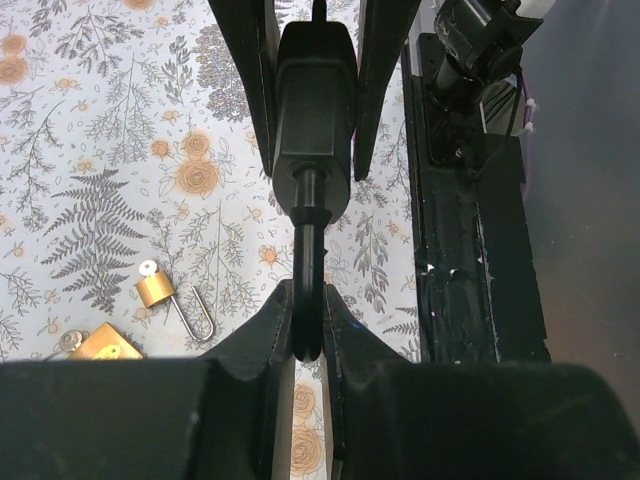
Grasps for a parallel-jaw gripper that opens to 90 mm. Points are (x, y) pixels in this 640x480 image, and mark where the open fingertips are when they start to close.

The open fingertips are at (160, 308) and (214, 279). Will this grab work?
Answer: No

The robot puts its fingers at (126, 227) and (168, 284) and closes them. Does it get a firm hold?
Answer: No

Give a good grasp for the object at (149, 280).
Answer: [[130, 302], [182, 276]]

